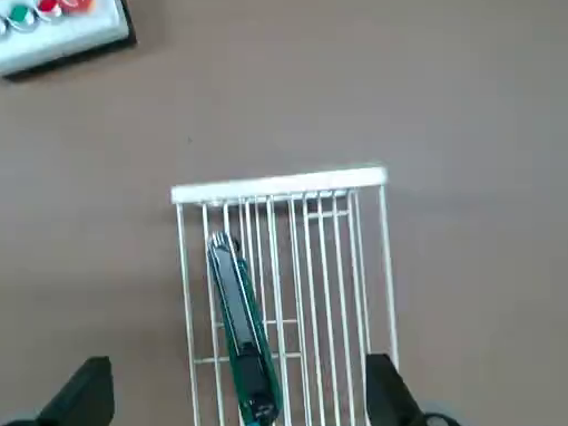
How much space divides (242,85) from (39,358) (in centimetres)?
42.1

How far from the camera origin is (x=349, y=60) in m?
0.527

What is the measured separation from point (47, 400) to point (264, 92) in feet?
1.529

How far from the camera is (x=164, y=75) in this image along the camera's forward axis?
1.729 feet

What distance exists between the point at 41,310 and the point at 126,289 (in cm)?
11.0

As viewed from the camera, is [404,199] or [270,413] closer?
[270,413]

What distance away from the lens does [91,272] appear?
1.719 ft

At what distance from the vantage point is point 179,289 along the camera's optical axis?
0.524 m

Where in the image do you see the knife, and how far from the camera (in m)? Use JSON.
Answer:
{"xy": [242, 329], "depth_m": 0.423}

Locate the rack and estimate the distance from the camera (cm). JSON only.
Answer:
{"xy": [283, 189], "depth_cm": 34.8}

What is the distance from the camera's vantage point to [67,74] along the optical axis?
52.6 centimetres

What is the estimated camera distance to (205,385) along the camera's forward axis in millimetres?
522

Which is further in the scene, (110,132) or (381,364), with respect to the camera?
(110,132)

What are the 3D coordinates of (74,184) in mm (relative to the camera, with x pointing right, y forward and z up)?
(-262, 525, 36)

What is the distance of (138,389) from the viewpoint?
522 millimetres

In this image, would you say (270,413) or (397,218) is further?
(397,218)

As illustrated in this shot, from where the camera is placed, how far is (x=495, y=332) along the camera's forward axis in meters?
0.522

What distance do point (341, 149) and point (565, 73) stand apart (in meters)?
0.285

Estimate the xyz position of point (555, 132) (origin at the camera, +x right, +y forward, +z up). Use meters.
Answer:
(0.325, 0.526, 0.097)
